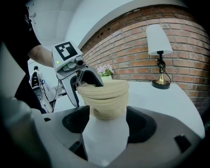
<question>How much is the distance from the point at (133, 63) to the point at (131, 71), in inches? Just the number.</question>
<answer>3.1</answer>
<question>If I'm looking through this camera, how far away is the point at (76, 78), in inches? Just the number.</question>
<answer>5.7</answer>
<question>Seen from the camera, which is farther off, the point at (131, 71) or the point at (66, 89)?</question>
<answer>point at (131, 71)</answer>
<question>What's the depth to the point at (63, 91), in inches? Just the number.</question>
<answer>40.8</answer>
<question>How far does the camera sit from the point at (133, 63), in inches? Just the number.</question>
<answer>15.7</answer>
<question>Based on this photo, what's the distance between the point at (60, 98) and the point at (66, 89), in inches? Just the number.</question>
<answer>19.1</answer>
<question>How far back from the lens is the point at (60, 98), in inches? Just the number.</question>
<answer>15.6</answer>
